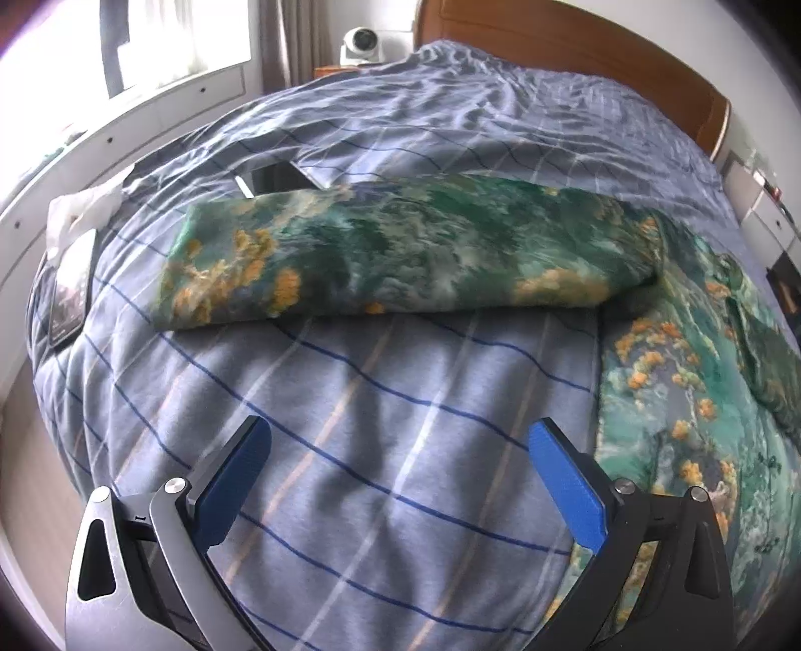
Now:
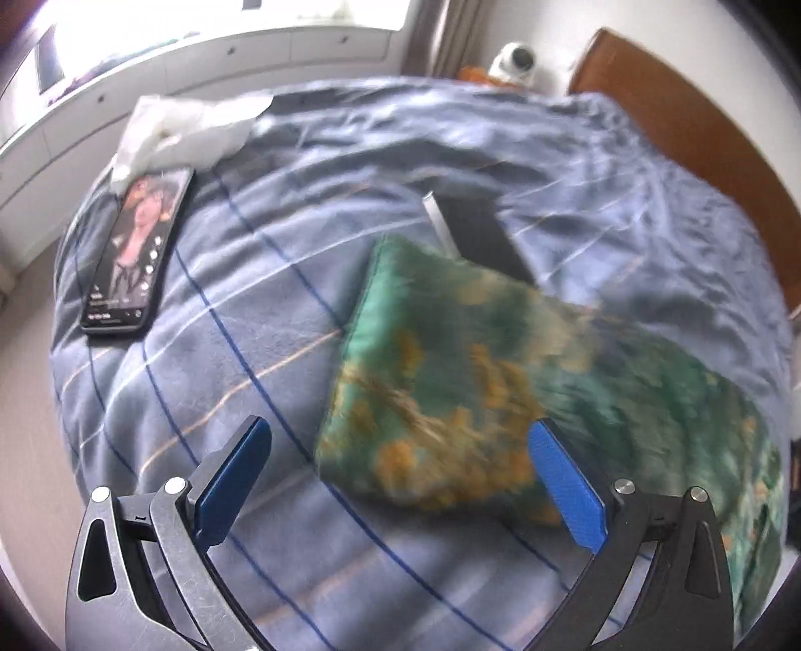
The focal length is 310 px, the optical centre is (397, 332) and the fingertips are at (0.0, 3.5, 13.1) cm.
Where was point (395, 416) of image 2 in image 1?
[185, 278]
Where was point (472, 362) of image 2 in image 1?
[234, 238]
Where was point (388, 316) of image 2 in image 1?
[184, 238]
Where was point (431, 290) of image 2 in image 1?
[213, 217]
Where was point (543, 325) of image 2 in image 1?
[297, 203]
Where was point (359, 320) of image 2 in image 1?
[173, 248]
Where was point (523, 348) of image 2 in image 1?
[275, 219]
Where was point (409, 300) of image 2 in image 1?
[197, 227]
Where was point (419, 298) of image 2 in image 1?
[204, 223]
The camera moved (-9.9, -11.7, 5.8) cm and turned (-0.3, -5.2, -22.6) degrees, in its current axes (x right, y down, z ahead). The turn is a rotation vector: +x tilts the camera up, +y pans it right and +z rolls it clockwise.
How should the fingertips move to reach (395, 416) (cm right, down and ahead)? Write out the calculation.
Same point in image 1: (185, 278)
Lens distortion: too large to triangulate
Estimated depth: about 11.7 cm
Right of the camera = (x - centre x) * depth / focal length = (395 - 397) * 11.7 / 310 = -0.1 cm
Down from the camera = (y - centre y) * depth / focal length = (416 - 332) * 11.7 / 310 = 3.2 cm
Offset = (right, down, depth) - fingertips = (-0.1, 3.2, 11.7) - (0.0, 3.5, 13.1) = (-0.1, -0.3, -1.4) cm
Between the fingers? yes
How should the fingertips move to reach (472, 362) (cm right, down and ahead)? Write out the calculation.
Same point in image 1: (234, 238)
Lens distortion: too large to triangulate
Estimated depth: about 13.7 cm
Right of the camera = (x - centre x) * depth / focal length = (472 - 397) * 13.7 / 310 = 3.3 cm
Down from the camera = (y - centre y) * depth / focal length = (362 - 332) * 13.7 / 310 = 1.3 cm
Offset = (right, down, depth) - fingertips = (3.3, 1.3, 13.7) - (0.0, 3.5, 13.1) = (3.3, -2.2, 0.6) cm
Between the fingers? no
